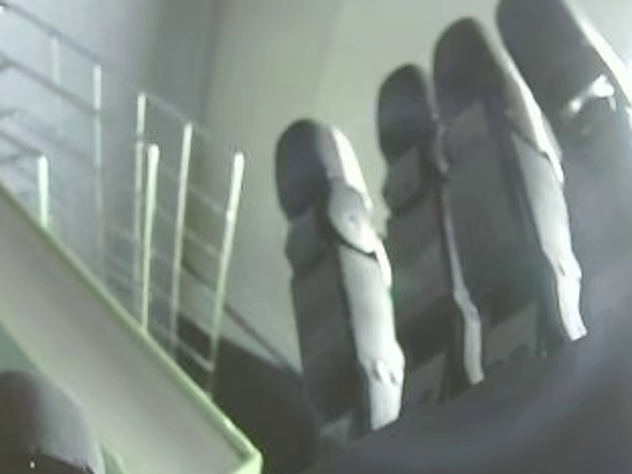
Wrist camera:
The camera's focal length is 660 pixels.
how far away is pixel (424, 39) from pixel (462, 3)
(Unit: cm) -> 3.3
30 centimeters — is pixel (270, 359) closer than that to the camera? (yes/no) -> No.
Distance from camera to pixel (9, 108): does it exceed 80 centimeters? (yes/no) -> No.
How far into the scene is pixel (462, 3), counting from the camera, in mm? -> 410
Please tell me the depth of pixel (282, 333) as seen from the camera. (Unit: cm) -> 59.7
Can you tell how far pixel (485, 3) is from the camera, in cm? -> 40.5
